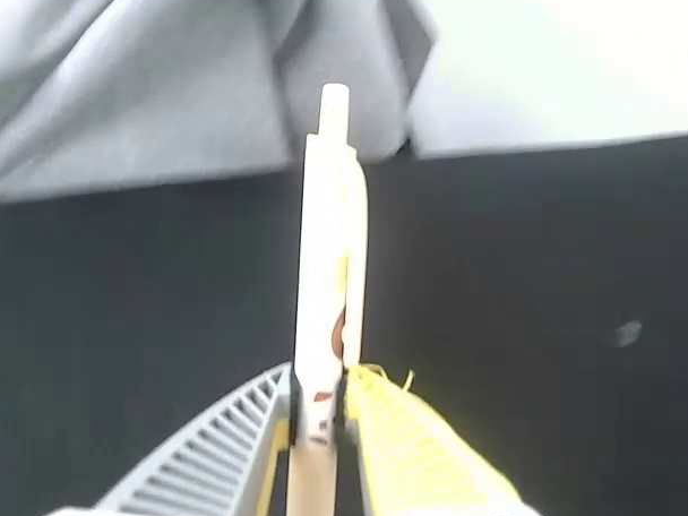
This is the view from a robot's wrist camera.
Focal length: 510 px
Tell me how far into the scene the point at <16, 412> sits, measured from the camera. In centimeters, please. That's 27.0 cm.
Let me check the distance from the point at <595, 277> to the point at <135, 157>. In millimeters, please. approx 343 mm
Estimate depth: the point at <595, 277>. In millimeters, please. The depth is 381 mm.
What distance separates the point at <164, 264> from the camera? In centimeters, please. Roughly 32.4 cm from the viewpoint.
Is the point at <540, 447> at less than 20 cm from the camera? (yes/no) no
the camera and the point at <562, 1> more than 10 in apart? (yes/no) yes
